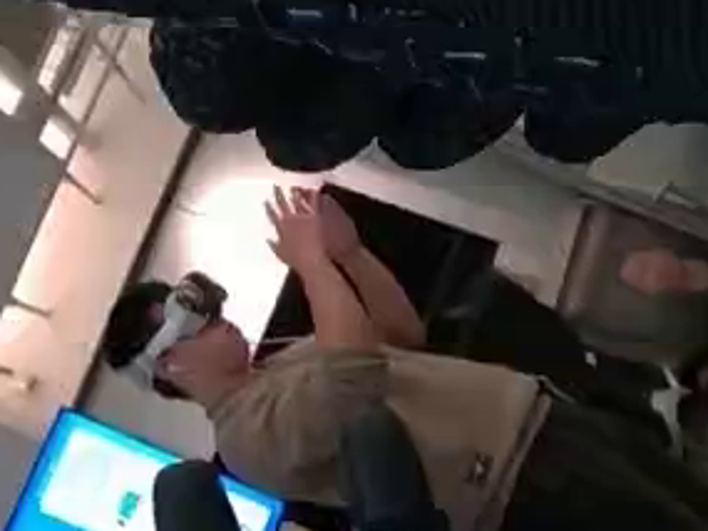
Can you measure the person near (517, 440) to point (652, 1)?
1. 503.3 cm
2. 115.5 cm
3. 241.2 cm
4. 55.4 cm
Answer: 2
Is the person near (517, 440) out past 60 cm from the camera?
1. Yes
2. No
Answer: 1
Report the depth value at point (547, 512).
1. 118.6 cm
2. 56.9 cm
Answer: 1
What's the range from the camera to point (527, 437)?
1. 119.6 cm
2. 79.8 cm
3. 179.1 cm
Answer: 1
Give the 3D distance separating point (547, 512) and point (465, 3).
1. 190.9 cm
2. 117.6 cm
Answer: 2
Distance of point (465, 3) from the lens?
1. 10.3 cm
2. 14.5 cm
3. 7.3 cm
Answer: 3
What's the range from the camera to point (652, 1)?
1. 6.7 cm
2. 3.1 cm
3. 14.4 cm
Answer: 1
